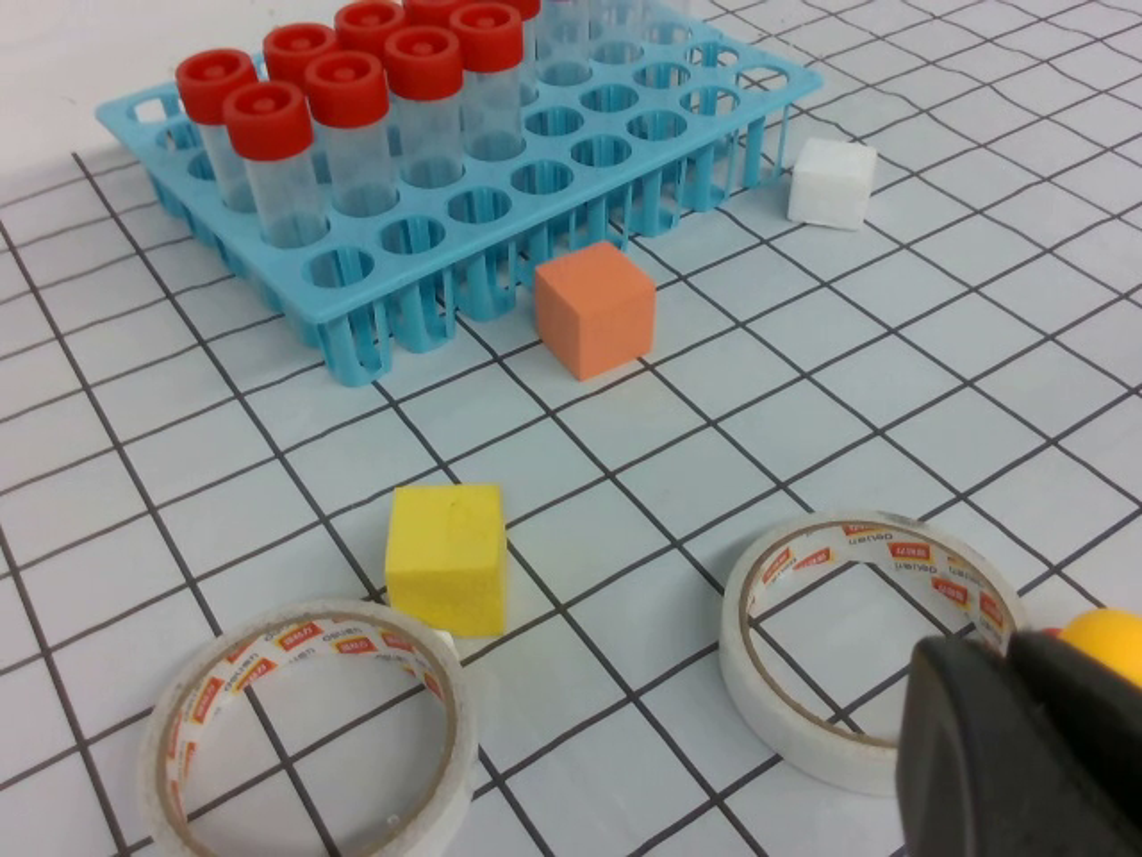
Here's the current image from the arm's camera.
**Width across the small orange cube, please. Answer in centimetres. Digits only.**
5.1

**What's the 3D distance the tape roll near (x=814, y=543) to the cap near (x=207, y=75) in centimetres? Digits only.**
27.5

